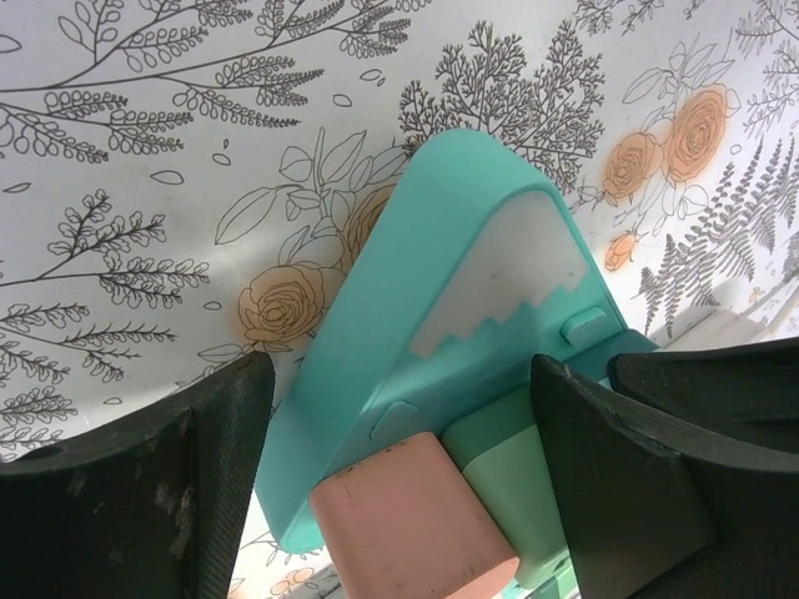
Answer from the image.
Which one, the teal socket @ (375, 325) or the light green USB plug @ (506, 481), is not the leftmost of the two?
the light green USB plug

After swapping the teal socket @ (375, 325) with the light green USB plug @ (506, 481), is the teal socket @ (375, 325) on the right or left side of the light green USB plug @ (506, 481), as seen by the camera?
right

